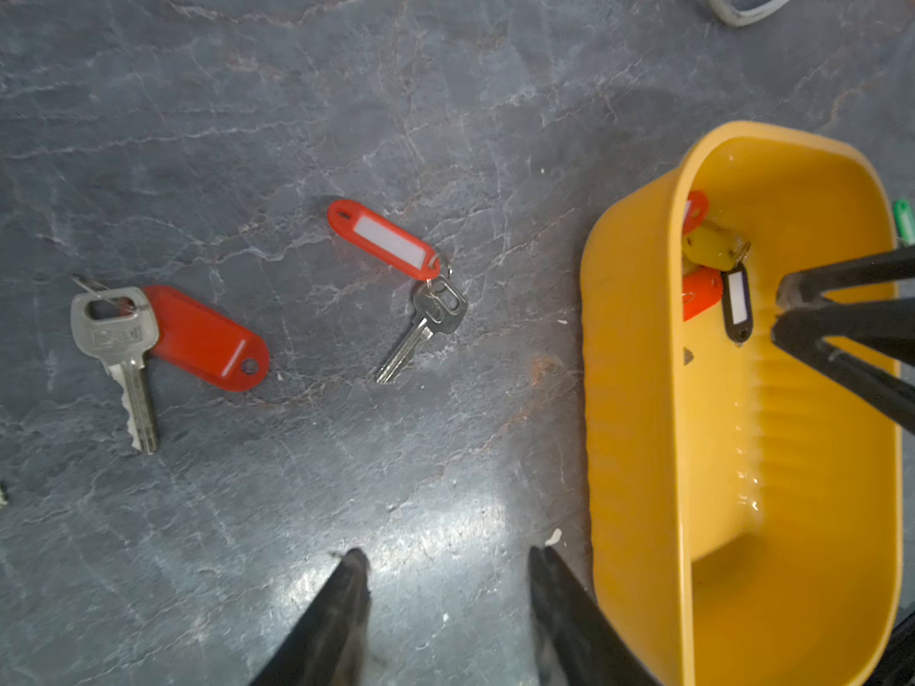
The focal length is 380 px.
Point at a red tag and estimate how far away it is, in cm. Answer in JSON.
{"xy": [358, 224], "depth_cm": 15.3}
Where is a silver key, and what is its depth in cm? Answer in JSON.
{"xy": [118, 339], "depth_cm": 12.9}
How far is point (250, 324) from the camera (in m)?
0.15
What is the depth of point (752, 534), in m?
0.25
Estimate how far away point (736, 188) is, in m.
0.21
